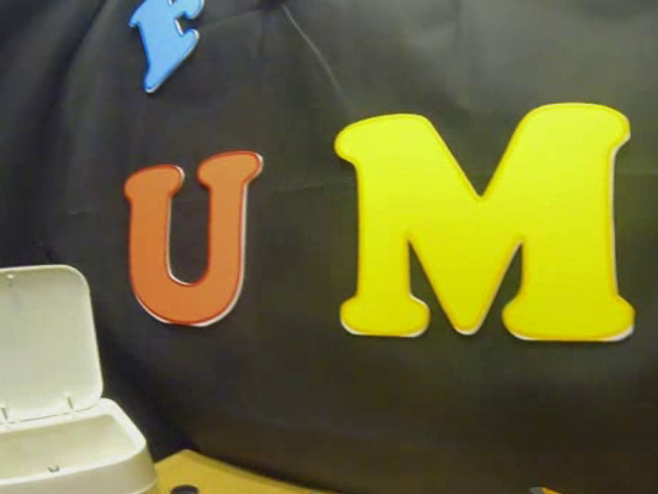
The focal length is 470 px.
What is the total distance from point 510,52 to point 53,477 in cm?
69.6

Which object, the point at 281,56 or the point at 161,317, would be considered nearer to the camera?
the point at 281,56

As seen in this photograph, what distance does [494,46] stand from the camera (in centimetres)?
50.7

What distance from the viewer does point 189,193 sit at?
707 mm

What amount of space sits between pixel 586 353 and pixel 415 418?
0.780ft

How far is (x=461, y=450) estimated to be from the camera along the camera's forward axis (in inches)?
20.39

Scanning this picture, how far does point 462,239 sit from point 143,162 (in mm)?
583

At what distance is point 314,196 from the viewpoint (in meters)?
0.606

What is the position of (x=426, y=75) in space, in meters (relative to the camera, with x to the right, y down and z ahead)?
(0.115, -0.253, 0.546)

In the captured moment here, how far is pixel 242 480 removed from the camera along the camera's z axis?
0.729 m

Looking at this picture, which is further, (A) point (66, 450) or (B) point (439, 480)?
(B) point (439, 480)

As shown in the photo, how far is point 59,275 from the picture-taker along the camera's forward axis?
474mm

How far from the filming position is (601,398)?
0.423m

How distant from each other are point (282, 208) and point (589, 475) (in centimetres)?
57.6

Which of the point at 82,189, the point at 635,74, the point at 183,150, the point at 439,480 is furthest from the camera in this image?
the point at 82,189

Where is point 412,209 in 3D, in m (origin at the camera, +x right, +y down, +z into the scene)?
(0.097, -0.051, 0.534)

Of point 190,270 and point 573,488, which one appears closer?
point 573,488

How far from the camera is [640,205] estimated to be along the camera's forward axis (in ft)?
1.334

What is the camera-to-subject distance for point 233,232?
0.662 meters

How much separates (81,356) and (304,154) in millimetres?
412

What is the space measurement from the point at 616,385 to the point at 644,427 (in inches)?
3.06

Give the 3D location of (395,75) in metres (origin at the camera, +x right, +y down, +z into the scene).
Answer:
(0.077, -0.259, 0.567)

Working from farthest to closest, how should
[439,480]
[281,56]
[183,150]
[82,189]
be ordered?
[82,189]
[183,150]
[281,56]
[439,480]
